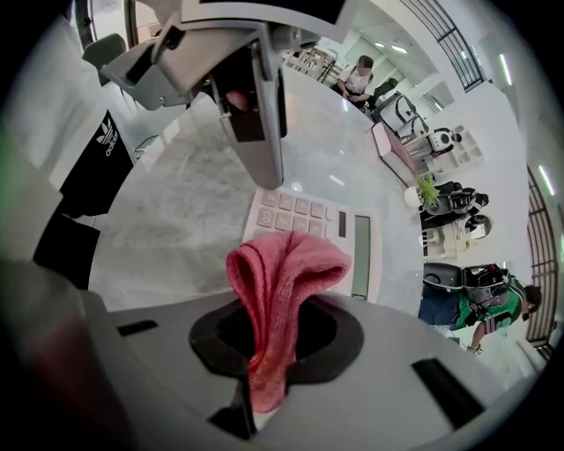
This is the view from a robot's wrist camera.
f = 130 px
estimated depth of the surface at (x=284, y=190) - 0.14 metres
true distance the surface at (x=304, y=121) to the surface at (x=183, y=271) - 0.29 metres
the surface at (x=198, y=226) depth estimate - 0.12 metres
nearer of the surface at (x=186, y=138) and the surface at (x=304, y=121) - The surface at (x=186, y=138)
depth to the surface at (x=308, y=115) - 0.22 metres
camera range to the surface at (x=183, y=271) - 0.10 metres
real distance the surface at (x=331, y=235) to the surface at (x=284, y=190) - 0.07 metres
